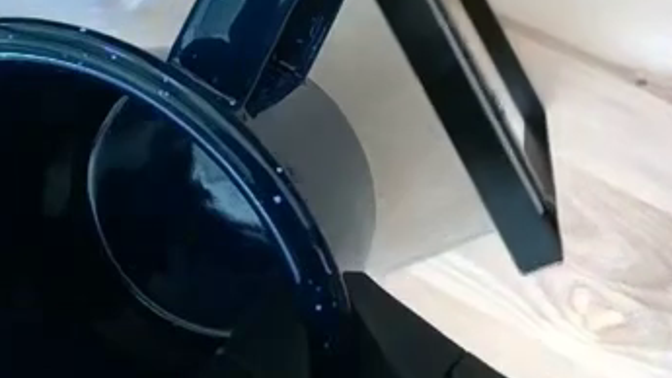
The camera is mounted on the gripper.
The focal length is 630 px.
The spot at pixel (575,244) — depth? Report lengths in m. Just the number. 0.332
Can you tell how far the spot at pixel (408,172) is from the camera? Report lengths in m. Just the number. 0.190
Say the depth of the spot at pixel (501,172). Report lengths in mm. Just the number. 158
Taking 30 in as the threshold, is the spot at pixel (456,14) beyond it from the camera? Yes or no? no
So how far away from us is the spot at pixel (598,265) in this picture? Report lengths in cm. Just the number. 33.3
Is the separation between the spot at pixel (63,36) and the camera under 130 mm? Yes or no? yes
